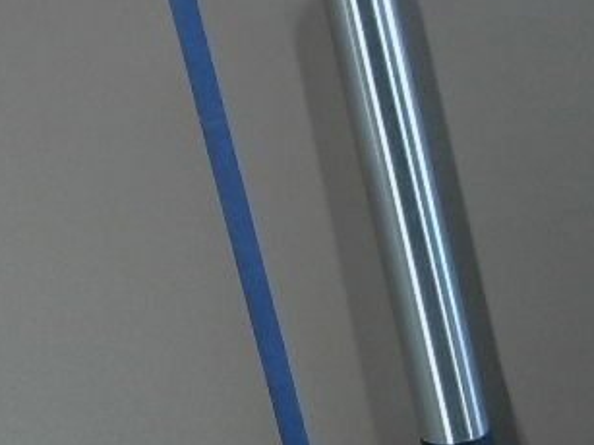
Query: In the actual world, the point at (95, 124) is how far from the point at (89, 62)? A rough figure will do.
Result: ~22 millimetres
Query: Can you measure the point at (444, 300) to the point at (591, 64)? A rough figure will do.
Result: ~103 millimetres
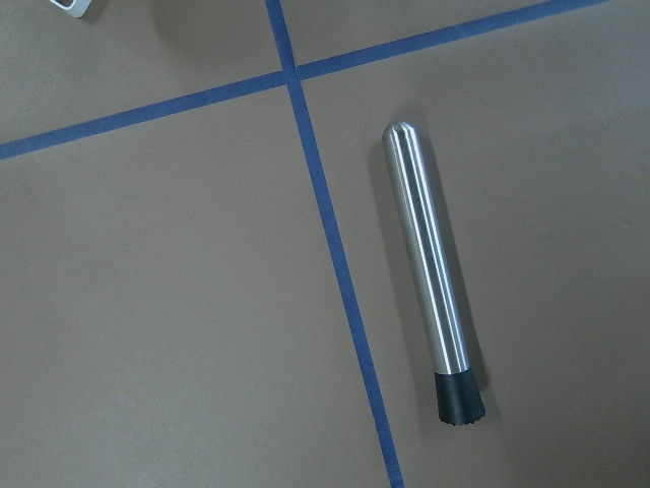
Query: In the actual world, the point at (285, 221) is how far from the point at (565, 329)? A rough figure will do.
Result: ~216 millimetres
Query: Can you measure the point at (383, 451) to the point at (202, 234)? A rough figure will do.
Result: ~206 millimetres
